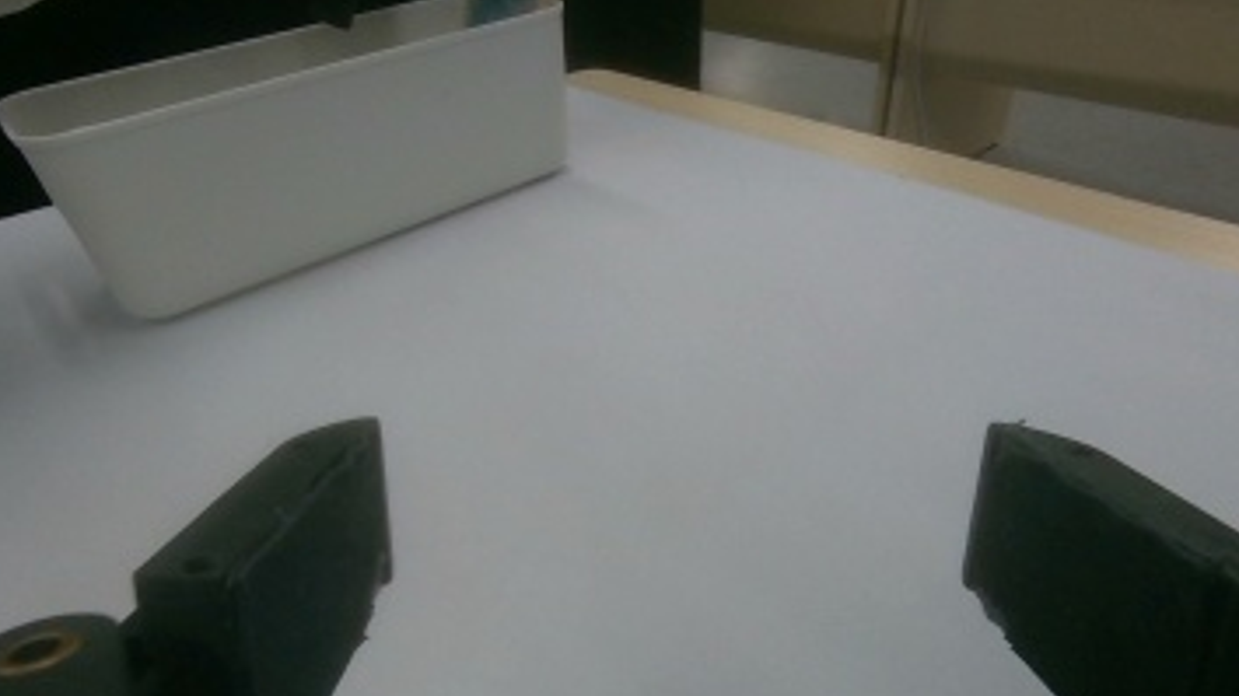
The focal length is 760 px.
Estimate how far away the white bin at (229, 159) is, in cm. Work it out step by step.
True span ≈ 25.5 cm
Edges: (62, 211), (560, 98)
Span in pixels = √((560 − 62)² + (211 − 98)²) = 511 px
Distance from the camera = focal length × true span ÷ span in pixels = 760 × 25.5 ÷ 511 = 37.9 cm
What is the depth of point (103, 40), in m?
0.73
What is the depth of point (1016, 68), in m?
1.50
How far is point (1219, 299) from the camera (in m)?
0.32
